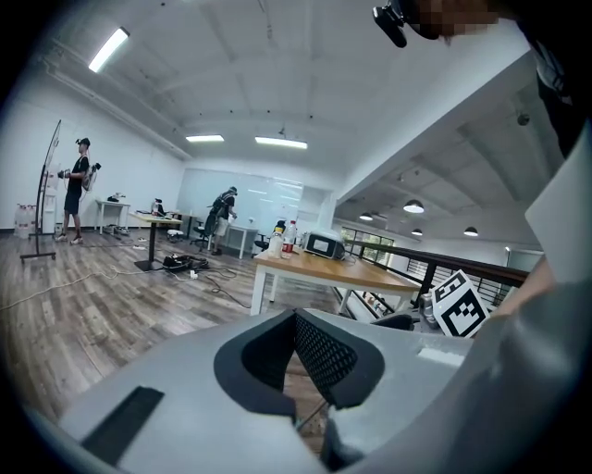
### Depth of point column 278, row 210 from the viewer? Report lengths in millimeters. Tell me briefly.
Measured from the camera, point column 278, row 210 is 4189 millimeters away.

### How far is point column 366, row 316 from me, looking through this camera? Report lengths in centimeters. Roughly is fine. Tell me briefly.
The depth of point column 366, row 316 is 159 centimeters.

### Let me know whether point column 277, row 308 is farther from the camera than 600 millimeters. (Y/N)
Y.

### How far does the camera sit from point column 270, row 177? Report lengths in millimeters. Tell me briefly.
The z-distance from the camera to point column 270, row 177 is 4155 millimeters.

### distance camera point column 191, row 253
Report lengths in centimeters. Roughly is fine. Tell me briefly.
Point column 191, row 253 sits 269 centimeters from the camera.

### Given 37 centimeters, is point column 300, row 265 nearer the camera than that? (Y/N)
N.

